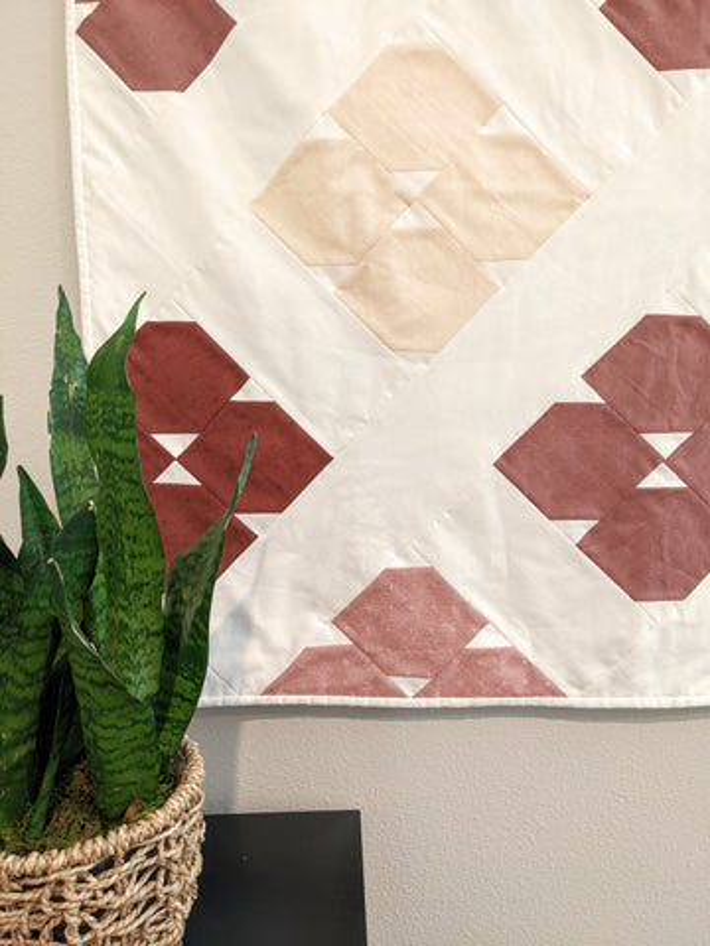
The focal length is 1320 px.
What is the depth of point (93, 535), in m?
0.933
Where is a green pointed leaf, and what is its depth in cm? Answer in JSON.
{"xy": [123, 521], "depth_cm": 91.7}
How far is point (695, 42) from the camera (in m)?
1.132
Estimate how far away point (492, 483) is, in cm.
117.9
